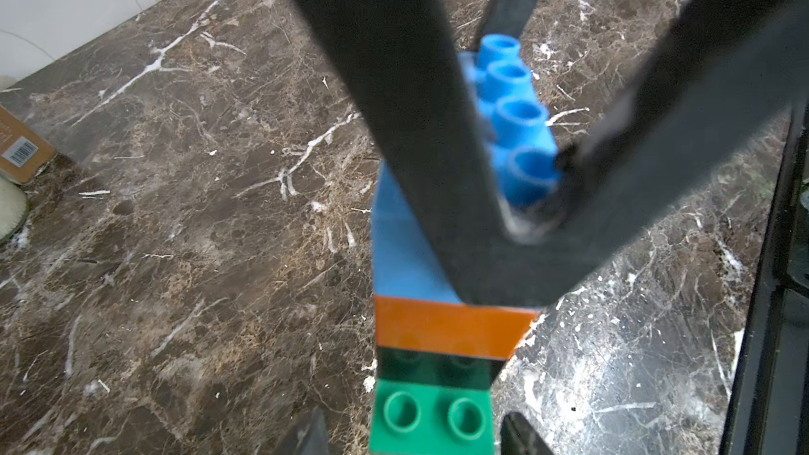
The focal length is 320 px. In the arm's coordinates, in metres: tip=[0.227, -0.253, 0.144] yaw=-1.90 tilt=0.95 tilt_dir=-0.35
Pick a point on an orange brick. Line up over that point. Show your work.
Orange brick: pixel (452, 331)
Spot straight below the gripper: (410, 430)
Gap right in the image ≈ 0.008 m
Gap up in the image ≈ 0.017 m
Image right, in the arm's axes = (cos(yaw), sin(yaw)) = (cos(-1.90), sin(-1.90)) = (-0.323, -0.946)
Image up, in the arm's axes = (-sin(yaw), cos(yaw)) = (0.946, -0.323)
Move = gap right * image right + gap up * image up = 0.008 * (-0.323, -0.946) + 0.017 * (0.946, -0.323) = (0.013, -0.013) m
Target = tip + move = (0.227, -0.253) + (0.013, -0.013) = (0.240, -0.266) m
Length of the move = sqrt(0.013^2 + (-0.013)^2) = 0.018 m
Lined up before moving (within 0.02 m)? 0.018 < 0.02, so yes
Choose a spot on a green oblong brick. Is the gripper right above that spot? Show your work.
Green oblong brick: pixel (432, 421)
Spot straight below the gripper: (410, 430)
Gap right in the image ≈ 0.006 m
Gap up in the image ≈ 0.002 m
Image right, in the arm's axes = (cos(yaw), sin(yaw)) = (cos(-1.90), sin(-1.90)) = (-0.323, -0.946)
Image up, in the arm's axes = (-sin(yaw), cos(yaw)) = (0.946, -0.323)
Move = gap right * image right + gap up * image up = 0.006 * (-0.323, -0.946) + 0.002 * (0.946, -0.323) = (0.000, -0.006) m
Target = tip + move = (0.227, -0.253) + (0.000, -0.006) = (0.227, -0.259) m
Length of the move = sqrt(0.000^2 + (-0.006)^2) = 0.006 m
Lined up (within 0.02 m)? 0.006 < 0.02, so yes
